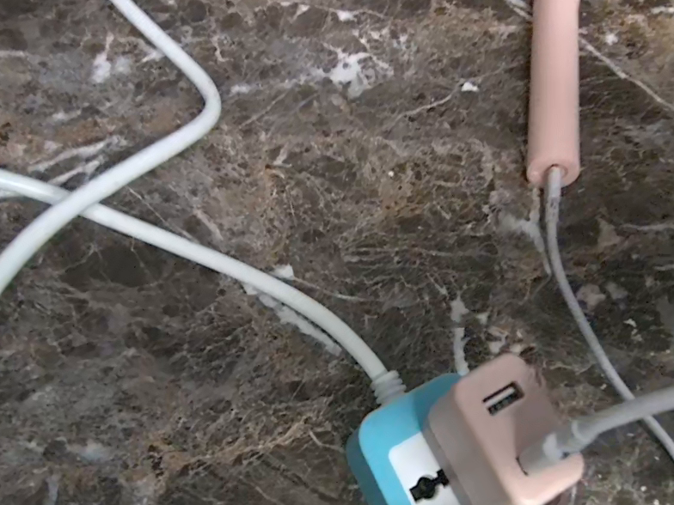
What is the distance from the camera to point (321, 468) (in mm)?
220

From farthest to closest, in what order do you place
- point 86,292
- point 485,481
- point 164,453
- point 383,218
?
point 383,218, point 86,292, point 164,453, point 485,481

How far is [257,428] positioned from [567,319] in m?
0.147

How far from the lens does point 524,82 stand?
1.054 ft

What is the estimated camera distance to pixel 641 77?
334 mm

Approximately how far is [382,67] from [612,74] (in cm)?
13.5

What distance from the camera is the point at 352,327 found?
248mm

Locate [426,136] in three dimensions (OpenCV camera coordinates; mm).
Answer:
(46, -53, 297)

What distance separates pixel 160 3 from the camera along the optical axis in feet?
1.035

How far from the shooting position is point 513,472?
5.95 inches

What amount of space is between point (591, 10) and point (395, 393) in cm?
26.1

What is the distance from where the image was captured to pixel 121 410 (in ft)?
0.733

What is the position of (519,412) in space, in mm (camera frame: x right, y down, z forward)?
(53, 44, 159)

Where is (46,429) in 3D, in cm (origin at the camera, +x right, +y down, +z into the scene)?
(-10.6, 6.3, 21.8)

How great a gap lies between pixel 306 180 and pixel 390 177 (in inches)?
1.60

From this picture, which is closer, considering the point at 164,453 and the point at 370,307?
the point at 164,453

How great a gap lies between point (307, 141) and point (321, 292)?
2.91 inches

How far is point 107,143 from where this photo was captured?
276mm

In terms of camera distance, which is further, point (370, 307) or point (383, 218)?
point (383, 218)

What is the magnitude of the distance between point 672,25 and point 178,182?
30.6 centimetres

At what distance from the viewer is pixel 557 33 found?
0.313 meters

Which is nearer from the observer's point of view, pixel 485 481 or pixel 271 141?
pixel 485 481

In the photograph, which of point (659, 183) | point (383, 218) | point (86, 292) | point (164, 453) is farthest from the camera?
point (659, 183)
